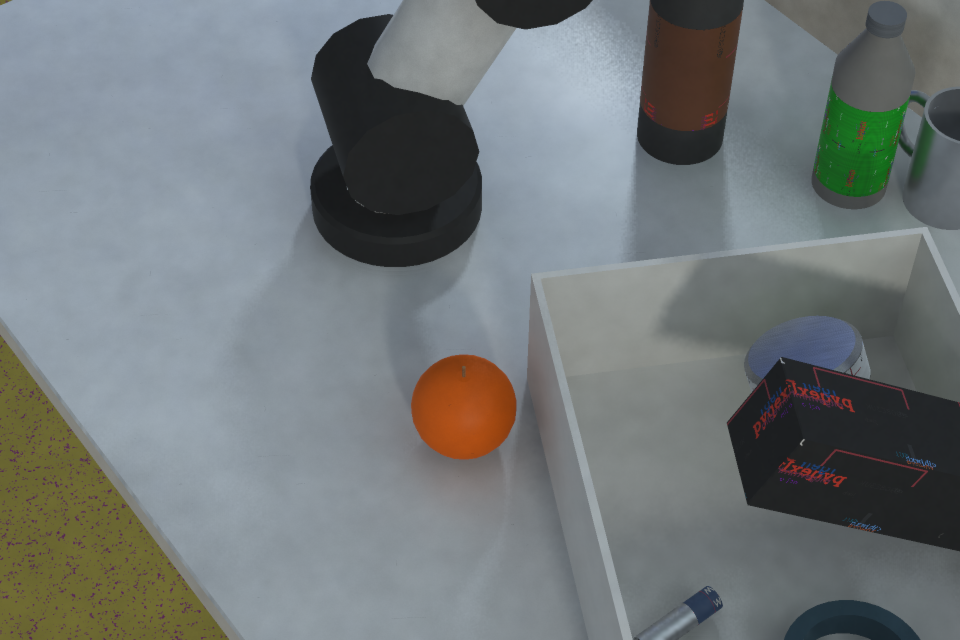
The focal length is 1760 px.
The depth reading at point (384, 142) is 1.3 m.
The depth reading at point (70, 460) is 2.2 m.
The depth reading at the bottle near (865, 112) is 1.4 m.
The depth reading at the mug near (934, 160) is 1.4 m.
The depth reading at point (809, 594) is 1.2 m.
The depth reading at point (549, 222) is 1.5 m.
